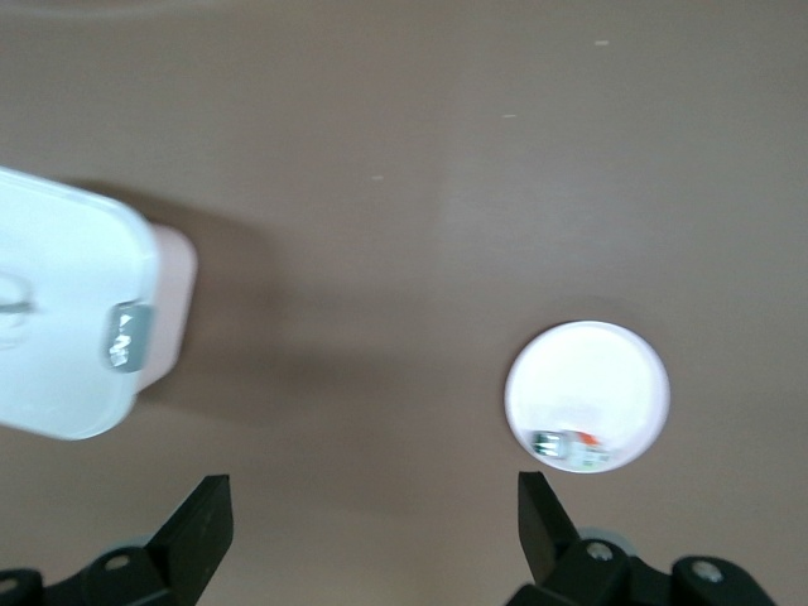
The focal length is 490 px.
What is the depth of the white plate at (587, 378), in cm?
57.1
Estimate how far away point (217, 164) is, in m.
0.587
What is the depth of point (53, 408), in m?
0.467
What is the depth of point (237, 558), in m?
0.641
